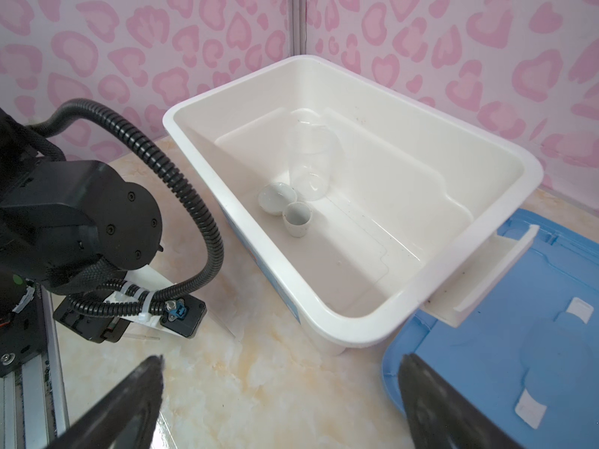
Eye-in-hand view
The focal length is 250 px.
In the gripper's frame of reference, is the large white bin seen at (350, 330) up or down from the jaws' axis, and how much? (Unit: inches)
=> down 1.1 in
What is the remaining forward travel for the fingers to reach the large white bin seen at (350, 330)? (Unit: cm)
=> 4.0 cm
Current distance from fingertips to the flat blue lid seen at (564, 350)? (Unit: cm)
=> 36.5 cm
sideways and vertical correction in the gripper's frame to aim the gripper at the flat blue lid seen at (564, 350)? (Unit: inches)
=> right 12.2 in; down 5.8 in
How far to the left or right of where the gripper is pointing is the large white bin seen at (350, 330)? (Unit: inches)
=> right 1.6 in
